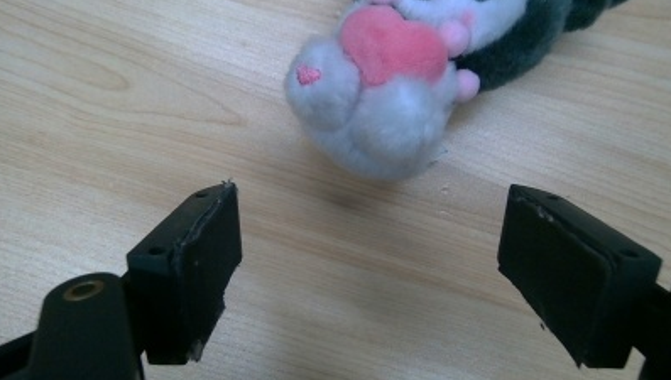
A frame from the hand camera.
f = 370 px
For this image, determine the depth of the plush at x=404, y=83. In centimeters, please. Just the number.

9.6

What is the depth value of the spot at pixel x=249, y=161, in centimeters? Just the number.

14.5

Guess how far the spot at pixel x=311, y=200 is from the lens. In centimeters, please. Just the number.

14.4

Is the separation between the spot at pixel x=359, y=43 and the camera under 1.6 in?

No.

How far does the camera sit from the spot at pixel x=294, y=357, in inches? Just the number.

5.3

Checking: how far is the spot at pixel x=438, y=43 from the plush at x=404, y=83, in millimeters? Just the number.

18

